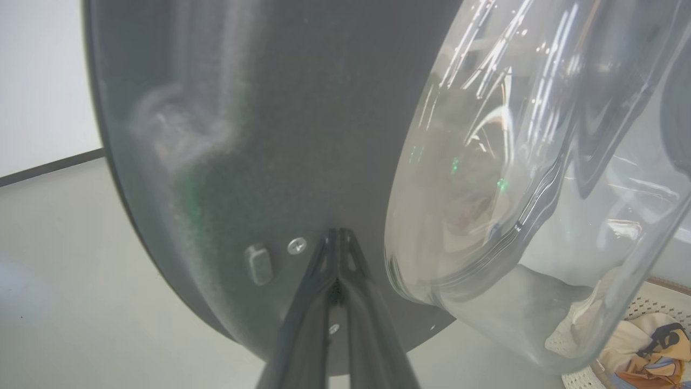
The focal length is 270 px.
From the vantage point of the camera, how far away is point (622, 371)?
382mm

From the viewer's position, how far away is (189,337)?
1.831 feet

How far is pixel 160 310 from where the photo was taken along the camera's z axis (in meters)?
0.595

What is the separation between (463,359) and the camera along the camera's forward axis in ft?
1.590

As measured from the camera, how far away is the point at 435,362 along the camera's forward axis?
1.596ft

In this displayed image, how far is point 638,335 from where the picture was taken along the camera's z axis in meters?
0.418

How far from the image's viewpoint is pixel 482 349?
1.611 feet

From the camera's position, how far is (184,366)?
0.517 metres

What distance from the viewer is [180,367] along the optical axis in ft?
1.691
